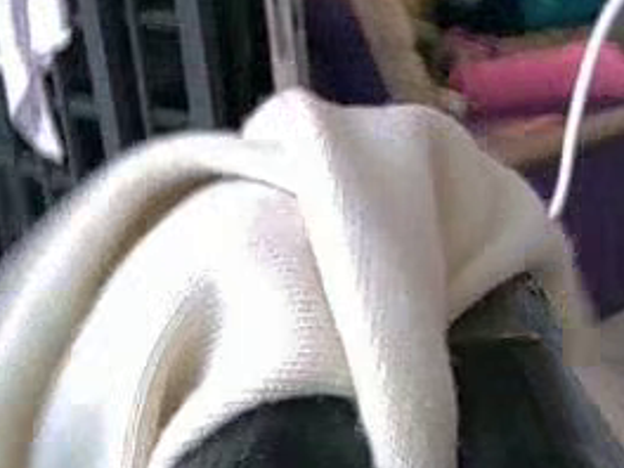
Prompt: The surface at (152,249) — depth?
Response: ~9.1 centimetres

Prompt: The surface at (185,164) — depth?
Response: ~9.4 centimetres

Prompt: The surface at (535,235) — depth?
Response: ~9.5 centimetres

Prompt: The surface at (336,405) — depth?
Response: ~6.8 centimetres

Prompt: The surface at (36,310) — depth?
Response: ~9.2 centimetres

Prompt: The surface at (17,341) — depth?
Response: ~9.1 centimetres

